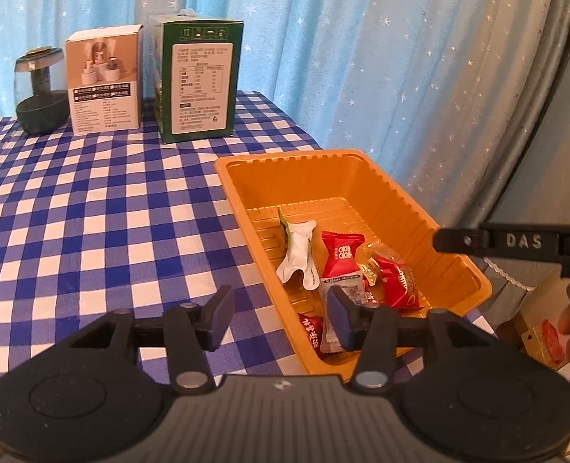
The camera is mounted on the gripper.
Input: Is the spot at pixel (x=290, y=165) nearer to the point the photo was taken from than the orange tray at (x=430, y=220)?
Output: Nope
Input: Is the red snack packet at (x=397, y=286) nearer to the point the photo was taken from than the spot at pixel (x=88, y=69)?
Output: Yep
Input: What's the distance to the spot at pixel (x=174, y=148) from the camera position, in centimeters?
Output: 46.1 centimeters
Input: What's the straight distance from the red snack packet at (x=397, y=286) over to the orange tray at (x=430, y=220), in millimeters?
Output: 91 millimeters
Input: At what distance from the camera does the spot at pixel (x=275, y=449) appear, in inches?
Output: 1.7 inches
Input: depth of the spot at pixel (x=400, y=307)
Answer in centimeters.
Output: 28.7 centimeters
